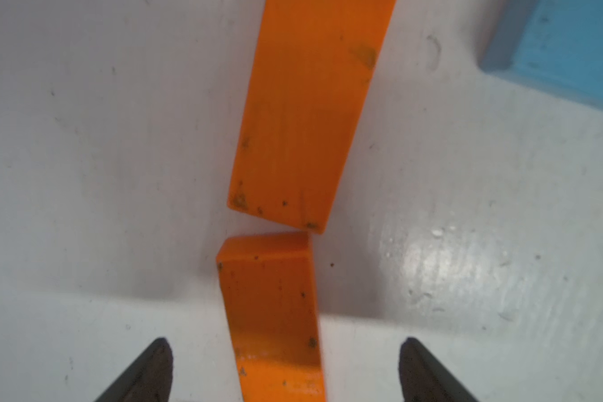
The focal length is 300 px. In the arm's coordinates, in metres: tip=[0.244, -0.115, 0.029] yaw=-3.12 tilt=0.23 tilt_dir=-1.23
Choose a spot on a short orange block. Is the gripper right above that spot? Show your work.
Short orange block: pixel (269, 308)
Spot straight below the gripper: (272, 345)
Error right in the image ≈ -0.001 m
Error up in the image ≈ 0.013 m
Image right, in the arm's axes = (cos(yaw), sin(yaw)) = (cos(-3.12), sin(-3.12)) = (-1.000, -0.022)
Image up, in the arm's axes = (-sin(yaw), cos(yaw)) = (0.022, -1.000)
Move = error right × image right + error up × image up = -0.001 × (-1.000, -0.022) + 0.013 × (0.022, -1.000) = (0.001, -0.013) m
Goal = tip + move = (0.244, -0.115) + (0.001, -0.013) = (0.245, -0.128) m
Distance to move = √(0.001² + (-0.013)²) = 0.013 m
Lined up (within 0.02 m)? 0.013 < 0.02, so yes
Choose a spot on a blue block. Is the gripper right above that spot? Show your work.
Blue block: pixel (598, 19)
Spot straight below the gripper: (272, 345)
Error right in the image ≈ 0.071 m
Error up in the image ≈ 0.087 m
Image right, in the arm's axes = (cos(yaw), sin(yaw)) = (cos(-3.12), sin(-3.12)) = (-1.000, -0.022)
Image up, in the arm's axes = (-sin(yaw), cos(yaw)) = (0.022, -1.000)
Move = error right × image right + error up × image up = 0.071 × (-1.000, -0.022) + 0.087 × (0.022, -1.000) = (-0.069, -0.089) m
Goal = tip + move = (0.244, -0.115) + (-0.069, -0.089) = (0.175, -0.204) m
Distance to move = √((-0.069)² + (-0.089)²) = 0.113 m
Lined up (within 0.02 m)? 0.113 ≥ 0.02, so no
